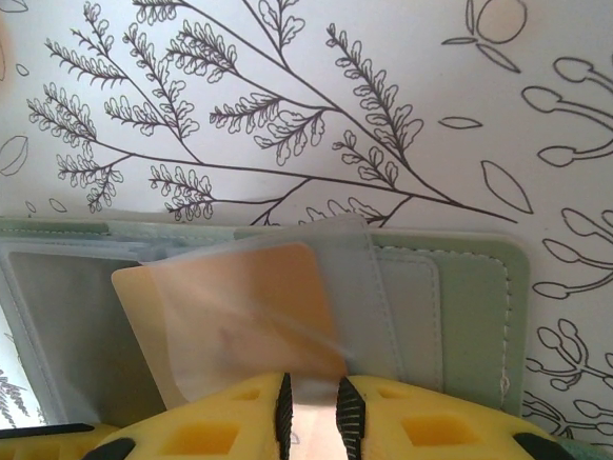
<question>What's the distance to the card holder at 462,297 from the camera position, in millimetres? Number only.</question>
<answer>75</answer>
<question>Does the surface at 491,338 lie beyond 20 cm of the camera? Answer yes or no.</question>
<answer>No.</answer>
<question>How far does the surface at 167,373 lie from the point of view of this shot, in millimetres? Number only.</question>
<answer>110</answer>
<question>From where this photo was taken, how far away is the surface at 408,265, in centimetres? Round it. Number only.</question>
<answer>8</answer>
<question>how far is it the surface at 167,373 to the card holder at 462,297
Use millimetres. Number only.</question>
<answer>79</answer>
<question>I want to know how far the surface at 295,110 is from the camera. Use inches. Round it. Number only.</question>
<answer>3</answer>
